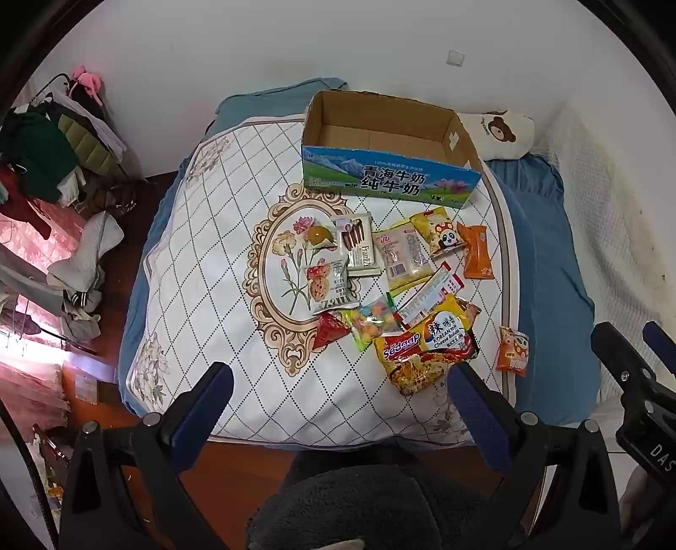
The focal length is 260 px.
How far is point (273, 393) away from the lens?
39.9 cm

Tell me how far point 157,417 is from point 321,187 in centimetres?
47.4

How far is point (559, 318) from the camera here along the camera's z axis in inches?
29.30

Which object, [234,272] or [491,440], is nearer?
[491,440]

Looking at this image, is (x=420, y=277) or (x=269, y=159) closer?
(x=420, y=277)

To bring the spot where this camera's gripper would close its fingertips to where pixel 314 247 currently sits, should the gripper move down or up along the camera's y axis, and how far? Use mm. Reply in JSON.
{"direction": "up", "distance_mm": 105}

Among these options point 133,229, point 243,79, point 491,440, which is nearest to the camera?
point 491,440

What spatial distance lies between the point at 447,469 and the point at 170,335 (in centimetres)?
120.3

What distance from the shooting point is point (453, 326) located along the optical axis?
0.396m

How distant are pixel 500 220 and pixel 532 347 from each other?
0.949ft

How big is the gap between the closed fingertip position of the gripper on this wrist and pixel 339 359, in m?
0.296

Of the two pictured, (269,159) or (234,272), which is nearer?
(234,272)

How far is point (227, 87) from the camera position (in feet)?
3.350

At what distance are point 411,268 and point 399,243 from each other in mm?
49

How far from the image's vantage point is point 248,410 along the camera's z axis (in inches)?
15.60

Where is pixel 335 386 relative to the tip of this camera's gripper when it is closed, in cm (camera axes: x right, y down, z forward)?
(-0.9, 12.6, 27.0)

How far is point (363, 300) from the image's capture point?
444 mm

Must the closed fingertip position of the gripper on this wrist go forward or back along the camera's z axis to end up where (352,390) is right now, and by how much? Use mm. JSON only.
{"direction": "forward", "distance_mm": 266}

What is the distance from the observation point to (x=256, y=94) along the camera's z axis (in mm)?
1072

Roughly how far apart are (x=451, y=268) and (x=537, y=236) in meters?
0.795

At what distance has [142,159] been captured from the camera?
1.403 meters

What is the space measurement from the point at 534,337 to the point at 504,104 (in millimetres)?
1322

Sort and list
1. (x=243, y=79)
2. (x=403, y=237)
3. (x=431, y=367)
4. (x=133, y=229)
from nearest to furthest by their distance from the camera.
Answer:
(x=431, y=367) → (x=403, y=237) → (x=243, y=79) → (x=133, y=229)

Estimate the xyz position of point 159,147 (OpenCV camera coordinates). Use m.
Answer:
(-1.324, -1.011, 1.345)

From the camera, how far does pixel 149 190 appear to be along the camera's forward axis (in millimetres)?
1574

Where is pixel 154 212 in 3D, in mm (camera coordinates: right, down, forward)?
(-1380, -547, 1499)

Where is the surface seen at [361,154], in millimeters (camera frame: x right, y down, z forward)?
(34, -218, 390)
